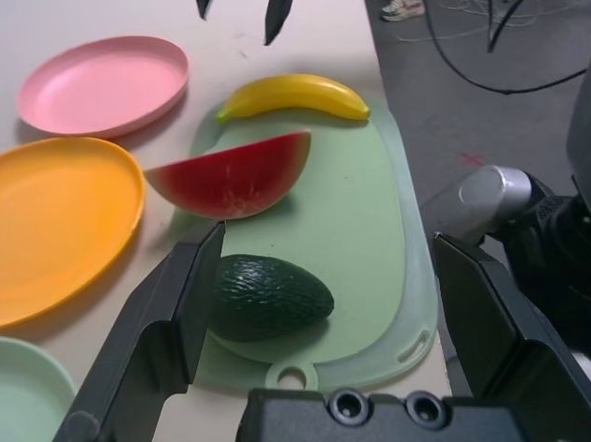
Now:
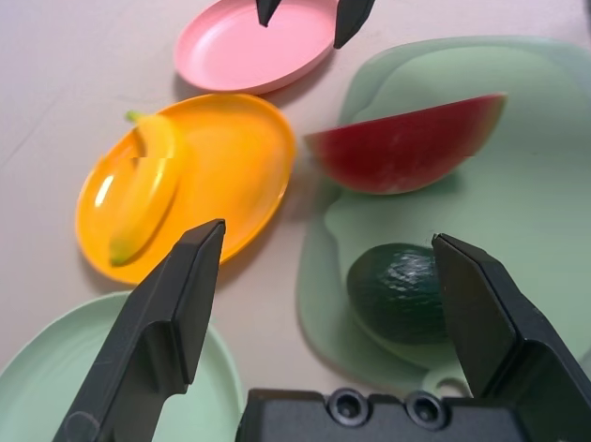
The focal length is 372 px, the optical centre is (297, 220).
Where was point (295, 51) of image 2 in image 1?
[146, 98]
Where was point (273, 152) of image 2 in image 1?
[124, 190]
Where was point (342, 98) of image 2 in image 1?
[192, 140]
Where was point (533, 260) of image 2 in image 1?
[350, 260]
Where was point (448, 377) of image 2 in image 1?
[288, 368]
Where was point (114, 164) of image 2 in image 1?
out of view
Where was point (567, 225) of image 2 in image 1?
[372, 230]
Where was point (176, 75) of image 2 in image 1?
[20, 120]
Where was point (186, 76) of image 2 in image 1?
[30, 121]
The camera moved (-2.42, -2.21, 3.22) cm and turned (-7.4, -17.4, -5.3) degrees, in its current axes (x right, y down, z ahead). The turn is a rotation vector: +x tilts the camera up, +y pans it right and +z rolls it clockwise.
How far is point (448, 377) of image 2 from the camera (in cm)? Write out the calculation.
Match in image 1: (288, 368)
Lens distortion: small
With the camera's turn undone = (288, 368) rotated by (7.4, 17.4, 5.3) degrees = (390, 322)
Parallax in x = 390 - 448 = -58 px
Pixels from centre = 390 - 297 = 93 px
Depth = (focal length · move right - pixels from centre · move ahead) / parallax = (372 · (-2.42) - 93 · 3.22) / (-58) = (-900.24 - 299.46) / (-58) = -1199.7 / (-58) = 20.7 cm
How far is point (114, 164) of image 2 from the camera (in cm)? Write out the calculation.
Match in image 1: out of view, so can't triangulate
Estimated depth ≈ 37.8 cm
